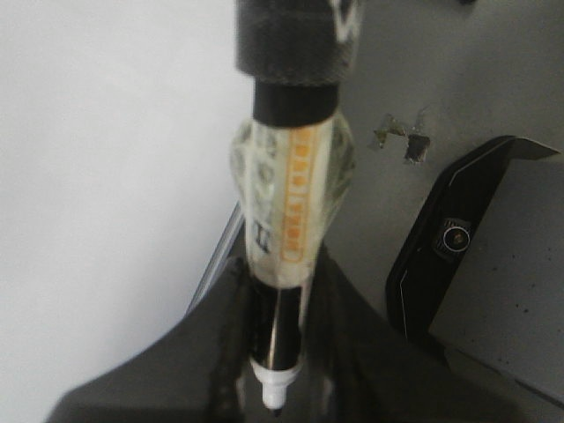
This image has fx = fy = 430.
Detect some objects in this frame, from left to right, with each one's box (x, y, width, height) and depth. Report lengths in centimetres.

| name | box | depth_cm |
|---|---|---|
| black plastic part | [251, 279, 50, 92] | 10.6 |
| black plastic part | [253, 81, 85, 47] | 7.5 |
| black plastic part | [386, 136, 173, 224] | 91.1 |

